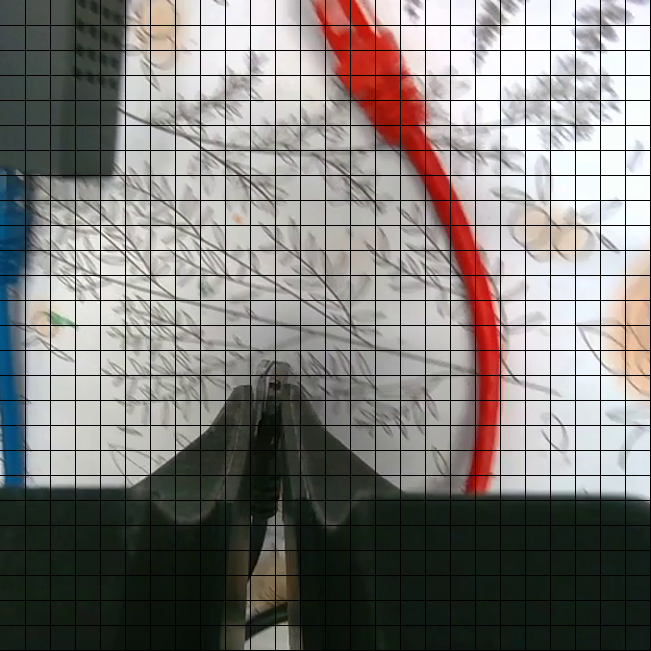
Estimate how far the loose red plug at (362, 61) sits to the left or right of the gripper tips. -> Right: 0.8 inches
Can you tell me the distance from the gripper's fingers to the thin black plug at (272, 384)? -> About 0.2 inches
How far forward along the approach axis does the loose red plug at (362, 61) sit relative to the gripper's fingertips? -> About 1.4 inches
